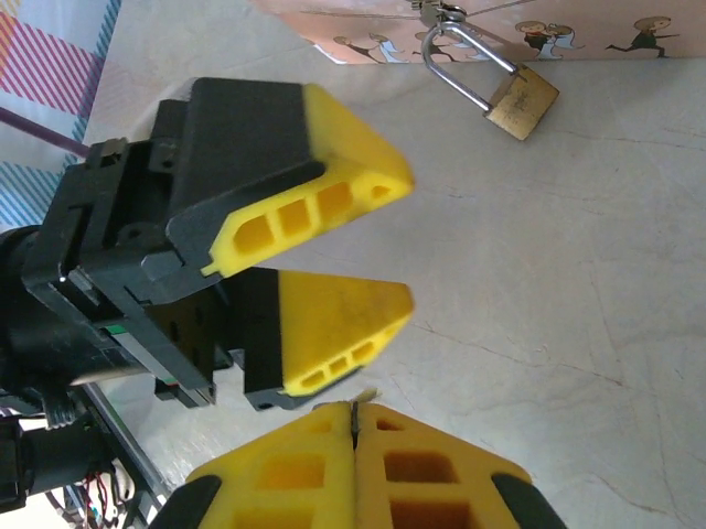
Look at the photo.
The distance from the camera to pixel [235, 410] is thirty-five centimetres.
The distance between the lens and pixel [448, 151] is twenty-six centimetres.
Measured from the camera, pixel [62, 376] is fourteen centimetres away.
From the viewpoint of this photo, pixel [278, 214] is eleven centimetres away.
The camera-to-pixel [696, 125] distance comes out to nineteen centimetres.
